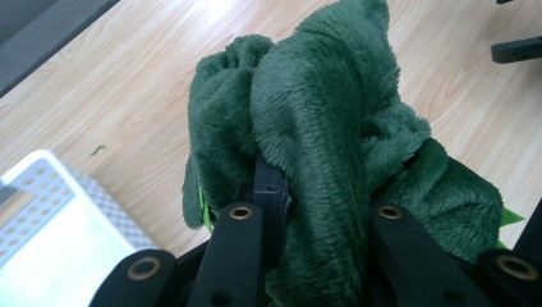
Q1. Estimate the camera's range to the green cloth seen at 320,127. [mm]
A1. Around 77 mm.

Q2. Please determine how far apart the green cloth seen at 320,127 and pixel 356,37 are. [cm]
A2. Around 3.6 cm.

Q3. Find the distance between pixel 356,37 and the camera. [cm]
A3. Around 9.0 cm.

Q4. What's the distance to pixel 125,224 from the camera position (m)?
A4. Around 0.275 m.

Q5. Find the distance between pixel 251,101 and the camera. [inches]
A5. Around 3.6 in.

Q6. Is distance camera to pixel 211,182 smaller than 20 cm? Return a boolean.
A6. True

